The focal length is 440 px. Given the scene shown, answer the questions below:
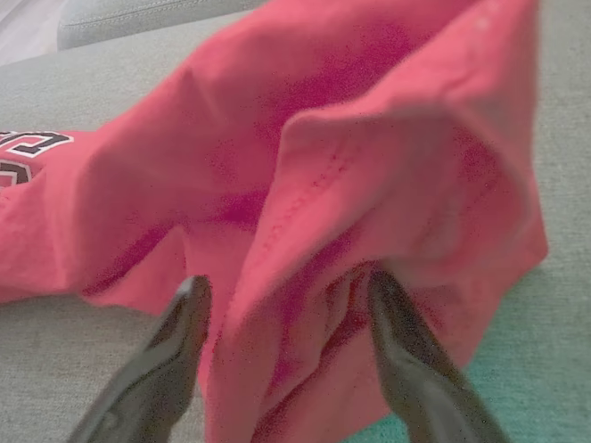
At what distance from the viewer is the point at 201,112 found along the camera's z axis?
0.316 feet

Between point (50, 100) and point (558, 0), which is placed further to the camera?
point (50, 100)

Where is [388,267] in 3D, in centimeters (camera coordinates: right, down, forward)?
(2.1, 1.0, 9.9)

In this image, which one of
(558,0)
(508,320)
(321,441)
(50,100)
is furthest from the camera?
(50,100)

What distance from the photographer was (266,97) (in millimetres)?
90

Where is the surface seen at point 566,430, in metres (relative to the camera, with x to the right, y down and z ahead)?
(0.078, 0.060, 0.123)

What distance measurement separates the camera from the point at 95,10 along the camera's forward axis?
0.57 metres

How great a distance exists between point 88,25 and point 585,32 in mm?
552

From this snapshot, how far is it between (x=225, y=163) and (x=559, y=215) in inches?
5.07

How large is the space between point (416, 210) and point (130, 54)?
0.33 metres

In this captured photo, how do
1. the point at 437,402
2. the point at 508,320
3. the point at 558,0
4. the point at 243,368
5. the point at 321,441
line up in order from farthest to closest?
the point at 558,0 → the point at 508,320 → the point at 321,441 → the point at 243,368 → the point at 437,402

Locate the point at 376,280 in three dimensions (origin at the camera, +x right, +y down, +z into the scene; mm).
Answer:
(18, 13, 99)

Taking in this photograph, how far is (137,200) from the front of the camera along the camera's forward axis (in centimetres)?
12.7

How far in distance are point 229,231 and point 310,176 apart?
57mm

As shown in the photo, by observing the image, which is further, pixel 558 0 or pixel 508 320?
pixel 558 0

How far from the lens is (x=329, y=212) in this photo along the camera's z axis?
82mm

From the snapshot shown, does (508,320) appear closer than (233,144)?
No

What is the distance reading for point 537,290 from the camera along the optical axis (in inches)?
5.88

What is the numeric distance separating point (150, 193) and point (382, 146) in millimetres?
76

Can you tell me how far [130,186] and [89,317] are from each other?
0.283 ft

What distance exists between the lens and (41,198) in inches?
6.06

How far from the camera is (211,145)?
0.10m

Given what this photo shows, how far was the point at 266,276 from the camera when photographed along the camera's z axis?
3.49 inches
